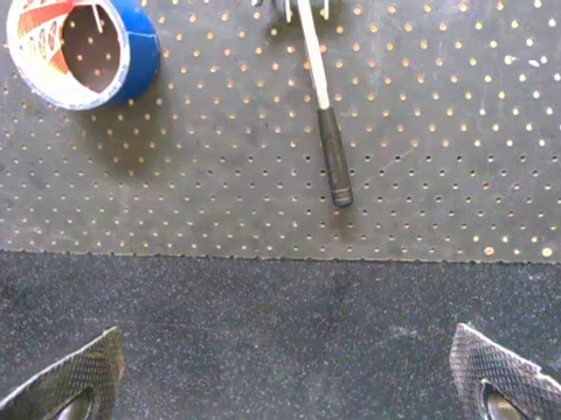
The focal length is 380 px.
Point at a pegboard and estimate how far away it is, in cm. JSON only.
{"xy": [496, 93], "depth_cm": 29.8}
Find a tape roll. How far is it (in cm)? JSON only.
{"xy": [81, 41], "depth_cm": 31.4}
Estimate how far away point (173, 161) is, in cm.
35.2
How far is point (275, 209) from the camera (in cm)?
36.0
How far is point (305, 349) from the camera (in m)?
0.283
